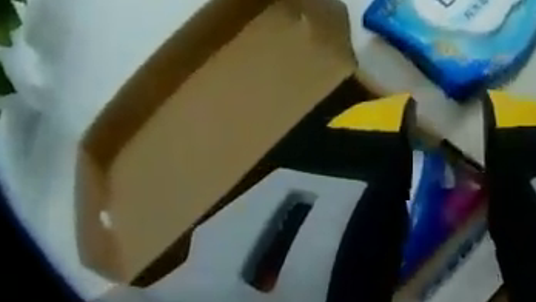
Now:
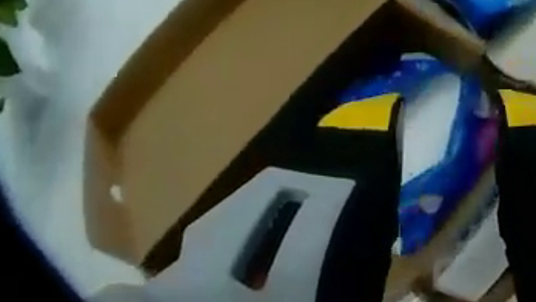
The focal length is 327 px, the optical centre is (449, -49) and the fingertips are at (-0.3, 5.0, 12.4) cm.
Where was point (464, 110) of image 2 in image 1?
[427, 182]
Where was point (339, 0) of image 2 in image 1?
[306, 67]
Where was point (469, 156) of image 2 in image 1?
[433, 223]
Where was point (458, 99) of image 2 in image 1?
[421, 171]
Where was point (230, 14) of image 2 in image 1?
[216, 51]
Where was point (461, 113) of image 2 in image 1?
[424, 184]
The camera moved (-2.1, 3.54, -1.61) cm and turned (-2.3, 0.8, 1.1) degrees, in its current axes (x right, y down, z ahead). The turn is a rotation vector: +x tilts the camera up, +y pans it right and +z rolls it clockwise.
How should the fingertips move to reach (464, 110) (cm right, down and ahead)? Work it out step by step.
Match in image 1: (427, 182)
Lens distortion: too large to triangulate
Depth ~ 17.4 cm
Right of the camera ~ 0.9 cm
Down from the camera ~ 9.3 cm
From the fingertips = (right, down, depth) - fingertips = (0.9, 9.3, 17.4) - (-0.3, 5.0, 12.4) = (1.2, 4.3, 5.0) cm
If I closed now, would that point be between the fingertips? no
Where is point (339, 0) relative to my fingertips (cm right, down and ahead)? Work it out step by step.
Match in image 1: (306, 67)
Lens distortion: too large to triangulate
Depth ~ 19.6 cm
Right of the camera ~ -6.9 cm
Down from the camera ~ 3.1 cm
From the fingertips = (right, down, depth) - fingertips = (-6.9, 3.1, 19.6) - (-0.3, 5.0, 12.4) = (-6.6, -1.9, 7.2) cm
If I closed now, would that point be between the fingertips? no
